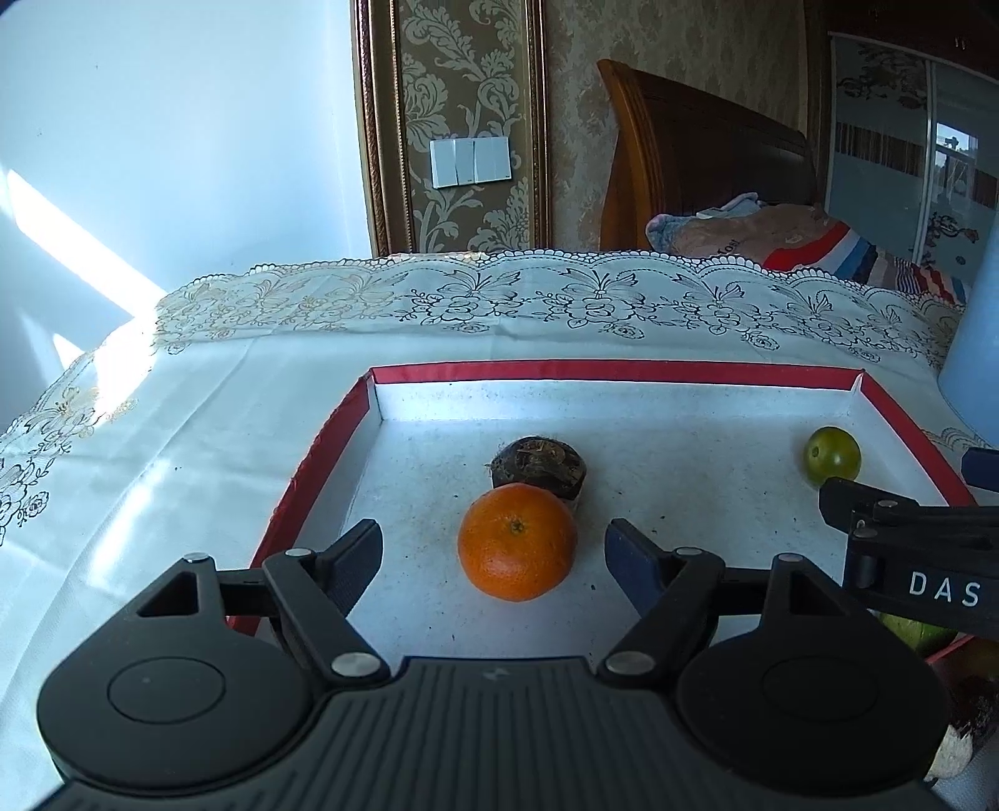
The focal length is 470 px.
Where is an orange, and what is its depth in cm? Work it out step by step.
Pixel: (518, 533)
Opposite edges: (459, 527), (573, 556)
Span in the image = √((573 - 459)² + (556 - 527)²) = 118 px
Actual span ≈ 4.2 cm
Distance = focal length · actual span / span in the image = 470 · 4.2 / 118 = 16.7 cm
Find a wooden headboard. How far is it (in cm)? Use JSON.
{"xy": [692, 150], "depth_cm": 105.7}
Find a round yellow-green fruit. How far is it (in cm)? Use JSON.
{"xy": [830, 448], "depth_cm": 18.7}
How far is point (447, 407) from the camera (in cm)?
25.9
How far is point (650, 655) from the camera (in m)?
0.062
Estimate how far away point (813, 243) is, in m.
1.093
